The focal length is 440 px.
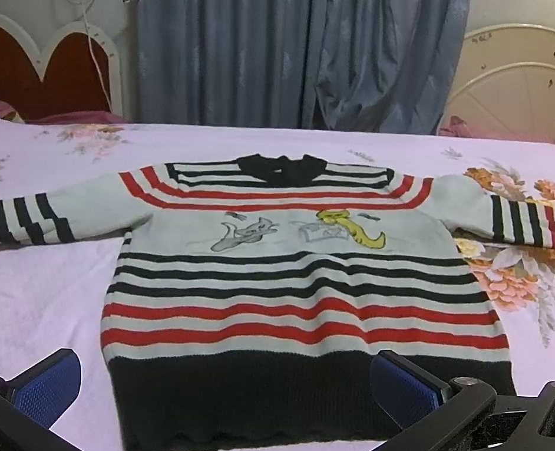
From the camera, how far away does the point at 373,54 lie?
1.77m

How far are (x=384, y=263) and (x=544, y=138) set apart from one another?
2132 millimetres

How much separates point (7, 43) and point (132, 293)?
1.88m

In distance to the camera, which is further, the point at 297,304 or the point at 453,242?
the point at 453,242

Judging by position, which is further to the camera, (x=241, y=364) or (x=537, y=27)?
(x=537, y=27)

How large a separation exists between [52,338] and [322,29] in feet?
5.61

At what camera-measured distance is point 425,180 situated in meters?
0.76

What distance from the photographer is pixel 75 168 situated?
70.8cm

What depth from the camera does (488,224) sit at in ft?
2.09

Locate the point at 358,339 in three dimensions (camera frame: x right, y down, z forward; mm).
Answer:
(79, 108, 408)

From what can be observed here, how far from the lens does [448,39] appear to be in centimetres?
171.2

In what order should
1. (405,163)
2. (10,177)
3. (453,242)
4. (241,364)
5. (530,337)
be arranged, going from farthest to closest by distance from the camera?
(405,163) > (10,177) > (453,242) > (530,337) > (241,364)

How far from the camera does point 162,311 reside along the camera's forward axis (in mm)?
422

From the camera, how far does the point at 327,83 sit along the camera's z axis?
6.087ft

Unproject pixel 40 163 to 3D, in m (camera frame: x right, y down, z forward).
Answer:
(-0.427, -0.118, 0.713)

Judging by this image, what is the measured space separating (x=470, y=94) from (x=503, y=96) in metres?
0.20

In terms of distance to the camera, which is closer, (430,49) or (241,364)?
(241,364)

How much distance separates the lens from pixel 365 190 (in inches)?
27.77

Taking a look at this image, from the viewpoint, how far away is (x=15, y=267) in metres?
0.46

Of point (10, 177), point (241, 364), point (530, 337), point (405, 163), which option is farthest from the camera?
point (405, 163)

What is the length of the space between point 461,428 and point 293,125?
1.96 meters

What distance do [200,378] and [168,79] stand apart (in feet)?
5.59

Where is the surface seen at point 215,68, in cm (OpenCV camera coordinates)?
(-25.4, -68.2, 181.0)
